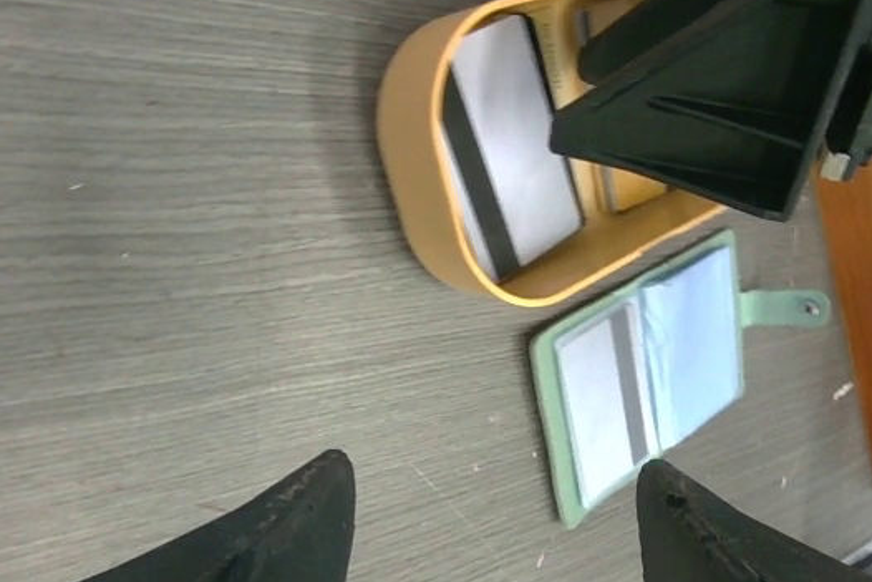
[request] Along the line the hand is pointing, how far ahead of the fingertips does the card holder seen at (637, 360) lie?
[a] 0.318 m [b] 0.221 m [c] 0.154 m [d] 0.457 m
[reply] [c] 0.154 m
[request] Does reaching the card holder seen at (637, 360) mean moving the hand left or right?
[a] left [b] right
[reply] [b] right
